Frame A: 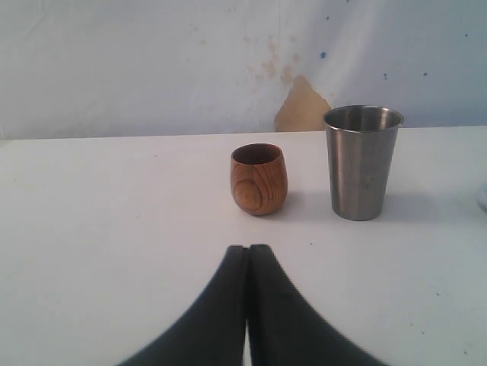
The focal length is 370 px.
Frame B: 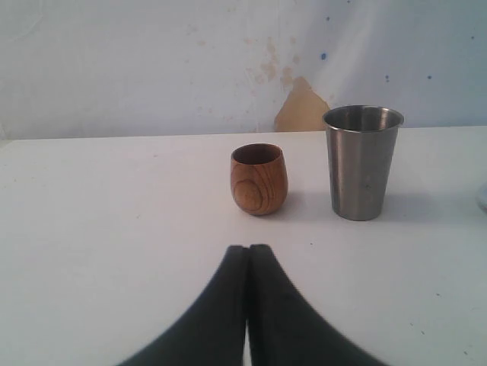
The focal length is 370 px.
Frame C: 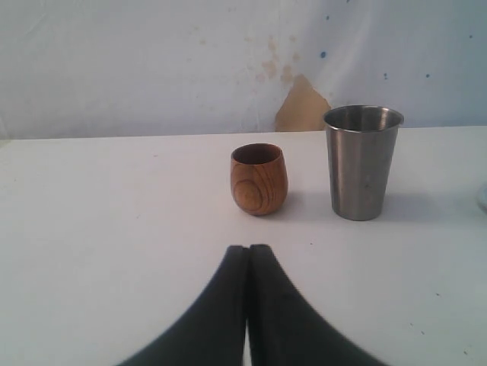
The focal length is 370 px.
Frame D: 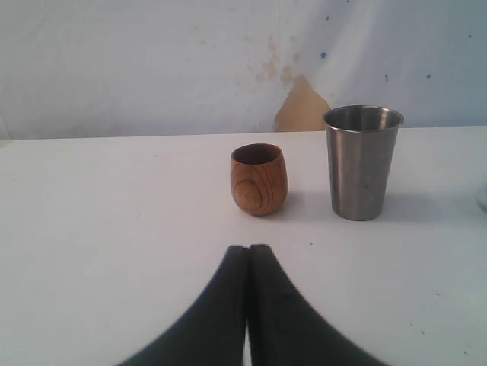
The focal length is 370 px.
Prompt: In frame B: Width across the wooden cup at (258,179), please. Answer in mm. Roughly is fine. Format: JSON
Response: {"answer_mm": 70}

